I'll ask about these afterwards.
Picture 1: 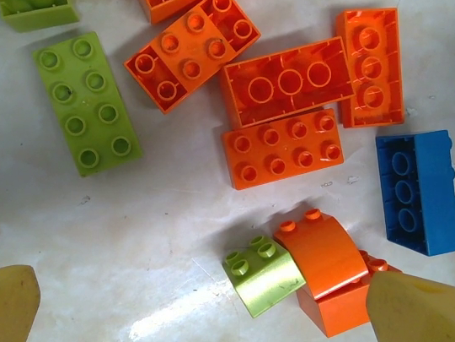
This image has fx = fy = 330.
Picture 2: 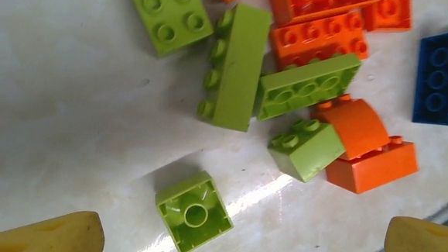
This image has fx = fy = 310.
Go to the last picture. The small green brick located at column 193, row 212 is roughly 3.2 cm across.
